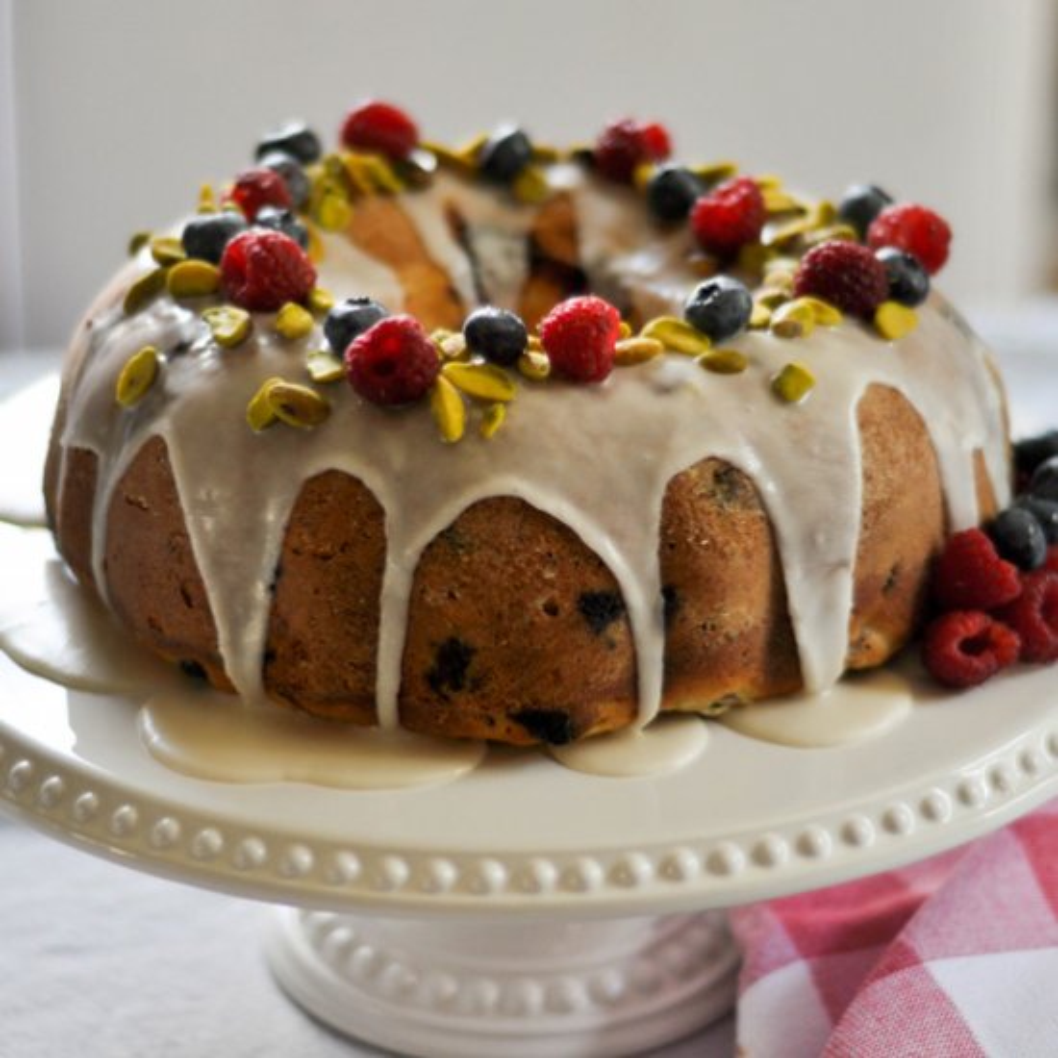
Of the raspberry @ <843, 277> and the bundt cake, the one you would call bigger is the bundt cake.
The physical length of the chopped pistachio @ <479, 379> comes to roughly 1.7 cm.
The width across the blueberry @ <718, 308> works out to 1.4 cm.
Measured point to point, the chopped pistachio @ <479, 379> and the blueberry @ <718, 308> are 6.1 cm apart.
